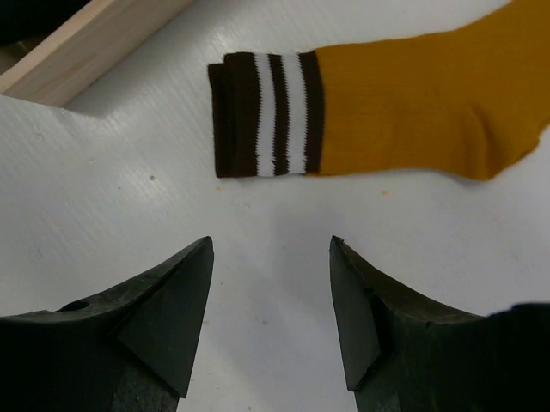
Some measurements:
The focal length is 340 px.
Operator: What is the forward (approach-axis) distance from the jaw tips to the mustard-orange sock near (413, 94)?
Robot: 3.9 inches
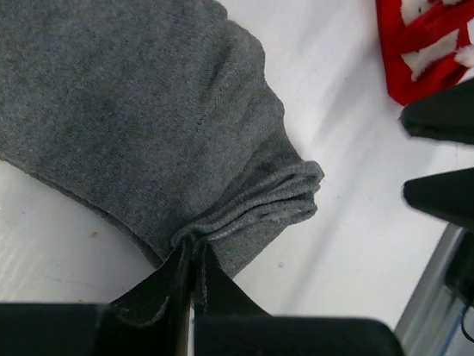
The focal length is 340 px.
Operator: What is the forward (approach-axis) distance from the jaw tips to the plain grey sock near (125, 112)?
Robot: 1.0 inches
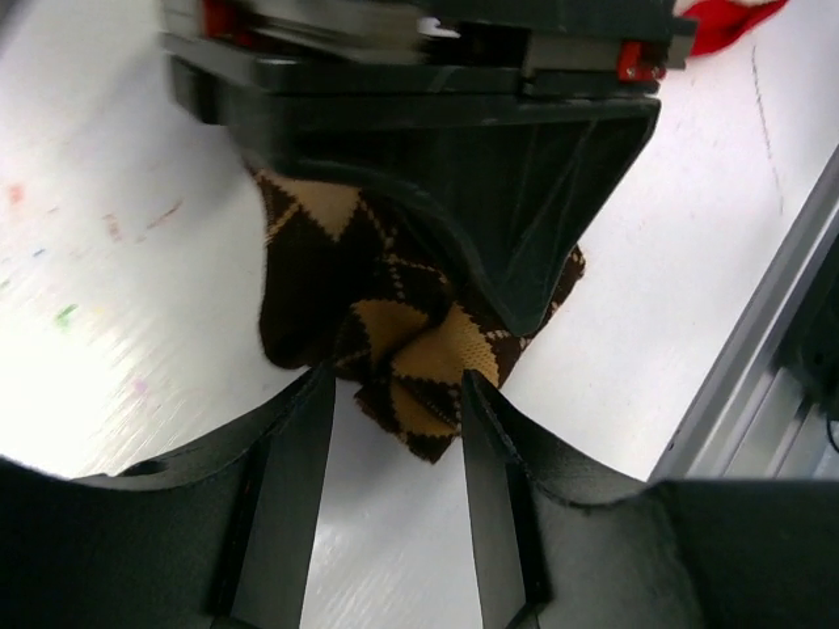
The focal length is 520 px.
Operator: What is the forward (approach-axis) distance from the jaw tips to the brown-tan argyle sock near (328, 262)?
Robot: 1.6 inches
